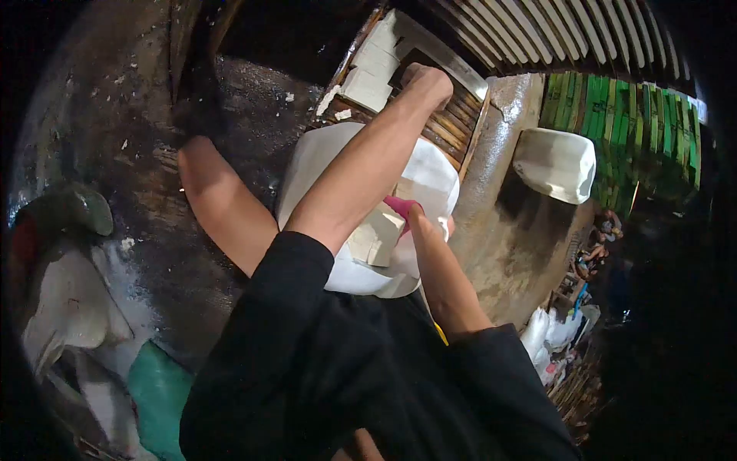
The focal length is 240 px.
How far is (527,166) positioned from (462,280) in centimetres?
97.8

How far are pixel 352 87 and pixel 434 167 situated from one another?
37.4 cm

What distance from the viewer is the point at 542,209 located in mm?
1362

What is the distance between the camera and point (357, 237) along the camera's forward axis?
0.549 m

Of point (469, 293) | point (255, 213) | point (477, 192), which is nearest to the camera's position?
point (469, 293)

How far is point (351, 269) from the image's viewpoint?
1.102 ft

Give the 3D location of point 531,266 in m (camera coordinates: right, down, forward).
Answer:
(1.324, 0.266, 1.550)

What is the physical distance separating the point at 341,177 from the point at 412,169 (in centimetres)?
16.0

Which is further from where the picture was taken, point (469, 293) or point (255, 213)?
point (255, 213)

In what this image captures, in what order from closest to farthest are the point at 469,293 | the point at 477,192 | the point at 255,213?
the point at 469,293, the point at 255,213, the point at 477,192

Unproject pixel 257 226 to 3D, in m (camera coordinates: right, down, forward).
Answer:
(-0.212, -0.013, 0.422)

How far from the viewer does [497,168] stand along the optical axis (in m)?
0.927

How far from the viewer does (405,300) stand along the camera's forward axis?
43.5 cm

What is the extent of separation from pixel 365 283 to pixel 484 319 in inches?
7.08

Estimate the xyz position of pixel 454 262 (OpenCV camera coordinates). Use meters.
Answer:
(0.125, 0.042, 0.321)

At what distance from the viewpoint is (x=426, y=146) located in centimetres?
35.8

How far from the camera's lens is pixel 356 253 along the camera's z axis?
1.841 ft

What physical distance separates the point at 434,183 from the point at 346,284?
0.688ft

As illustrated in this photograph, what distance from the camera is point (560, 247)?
5.816ft

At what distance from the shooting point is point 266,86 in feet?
1.705

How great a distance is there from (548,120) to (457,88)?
77.9 centimetres
